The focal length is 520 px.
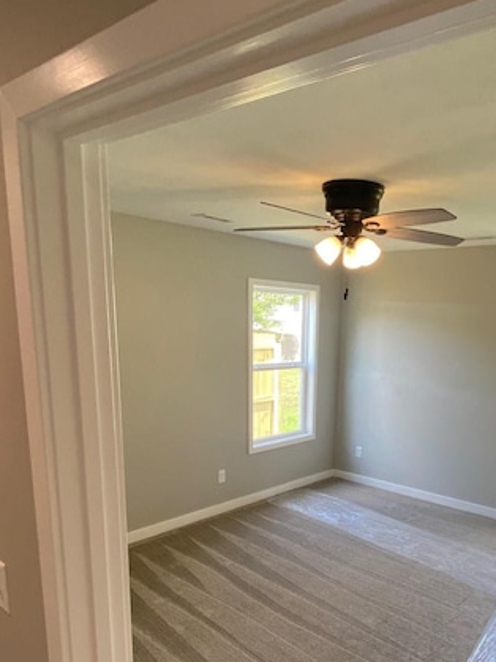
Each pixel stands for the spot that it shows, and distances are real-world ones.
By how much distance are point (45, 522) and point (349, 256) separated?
2059mm

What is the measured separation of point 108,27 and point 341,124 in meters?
1.23

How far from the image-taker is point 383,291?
5178 mm

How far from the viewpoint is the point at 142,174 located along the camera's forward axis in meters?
2.80

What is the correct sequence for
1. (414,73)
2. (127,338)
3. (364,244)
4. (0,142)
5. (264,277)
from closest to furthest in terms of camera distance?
(0,142), (414,73), (364,244), (127,338), (264,277)

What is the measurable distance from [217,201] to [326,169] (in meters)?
1.00

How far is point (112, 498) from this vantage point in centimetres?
104

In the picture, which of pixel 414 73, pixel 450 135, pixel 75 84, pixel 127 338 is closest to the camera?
pixel 75 84

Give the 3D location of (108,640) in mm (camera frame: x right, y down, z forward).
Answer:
(-289, 641, 1012)

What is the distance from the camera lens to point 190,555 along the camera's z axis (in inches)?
144

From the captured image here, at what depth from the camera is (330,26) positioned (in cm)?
61

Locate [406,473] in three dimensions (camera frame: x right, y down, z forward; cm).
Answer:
(160, 144, 490)

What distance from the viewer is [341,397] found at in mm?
5519

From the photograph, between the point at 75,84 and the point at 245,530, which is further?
the point at 245,530

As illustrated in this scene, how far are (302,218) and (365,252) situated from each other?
1.26m

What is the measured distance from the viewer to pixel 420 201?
301 centimetres

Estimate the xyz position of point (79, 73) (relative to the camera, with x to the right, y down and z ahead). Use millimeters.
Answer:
(-218, -331, 854)

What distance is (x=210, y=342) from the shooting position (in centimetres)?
442

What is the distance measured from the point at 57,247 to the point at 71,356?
0.18 metres

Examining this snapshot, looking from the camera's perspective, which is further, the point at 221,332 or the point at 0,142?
the point at 221,332

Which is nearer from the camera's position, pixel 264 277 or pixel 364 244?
pixel 364 244

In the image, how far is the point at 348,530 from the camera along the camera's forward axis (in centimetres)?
405

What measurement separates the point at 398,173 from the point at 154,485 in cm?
287
